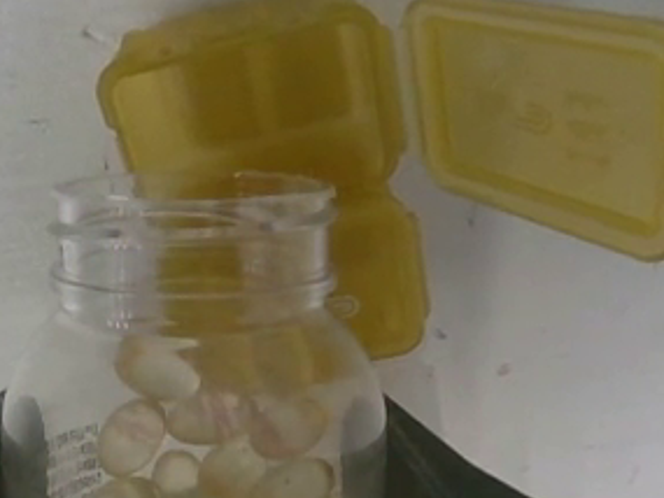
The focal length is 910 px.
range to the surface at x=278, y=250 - 10.7 centimeters.
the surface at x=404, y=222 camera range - 14.1 centimeters.
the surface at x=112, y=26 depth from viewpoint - 14.1 centimeters.
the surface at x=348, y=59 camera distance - 12.8 centimeters.
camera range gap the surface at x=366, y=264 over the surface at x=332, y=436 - 3.3 centimeters.
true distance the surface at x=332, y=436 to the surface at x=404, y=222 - 4.3 centimeters.
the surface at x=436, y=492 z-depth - 9.9 centimeters.
